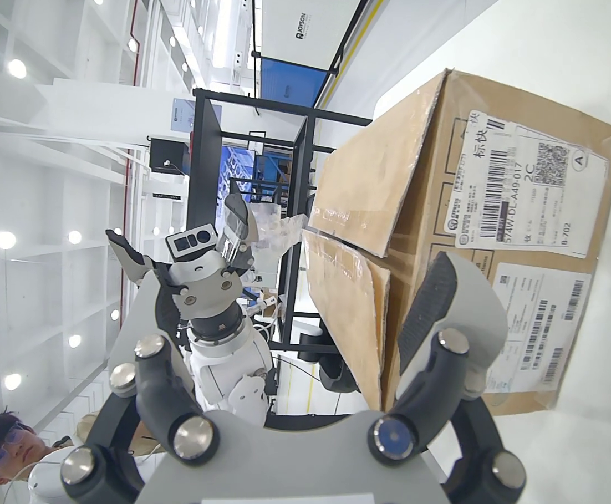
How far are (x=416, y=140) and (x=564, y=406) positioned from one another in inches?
9.94

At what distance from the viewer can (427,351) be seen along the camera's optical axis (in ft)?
0.237

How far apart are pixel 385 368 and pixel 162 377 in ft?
0.536

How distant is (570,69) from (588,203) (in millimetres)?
138

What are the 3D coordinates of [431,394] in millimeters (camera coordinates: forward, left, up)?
(63, -30, -34)

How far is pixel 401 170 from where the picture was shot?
18.0 cm

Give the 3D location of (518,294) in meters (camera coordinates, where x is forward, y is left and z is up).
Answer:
(0.188, -0.153, -0.032)

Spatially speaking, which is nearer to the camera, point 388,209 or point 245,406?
point 388,209

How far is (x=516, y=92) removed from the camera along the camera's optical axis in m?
0.155

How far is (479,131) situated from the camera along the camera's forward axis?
0.157m

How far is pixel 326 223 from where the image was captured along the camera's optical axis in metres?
0.356

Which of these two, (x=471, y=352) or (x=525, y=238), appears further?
(x=525, y=238)

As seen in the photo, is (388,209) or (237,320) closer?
(388,209)

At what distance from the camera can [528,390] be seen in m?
0.209

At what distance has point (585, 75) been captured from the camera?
19.9 centimetres

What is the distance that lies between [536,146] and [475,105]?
5.4 centimetres

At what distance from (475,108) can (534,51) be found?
205 millimetres

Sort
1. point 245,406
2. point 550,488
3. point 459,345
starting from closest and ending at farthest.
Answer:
point 459,345 < point 550,488 < point 245,406

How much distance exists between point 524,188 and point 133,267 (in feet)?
1.070

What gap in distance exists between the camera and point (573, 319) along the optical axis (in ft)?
0.659

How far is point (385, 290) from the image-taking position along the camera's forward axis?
0.560 feet

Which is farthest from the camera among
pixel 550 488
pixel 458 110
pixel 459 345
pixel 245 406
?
pixel 245 406

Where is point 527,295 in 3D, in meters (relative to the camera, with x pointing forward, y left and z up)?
(0.190, -0.161, -0.033)
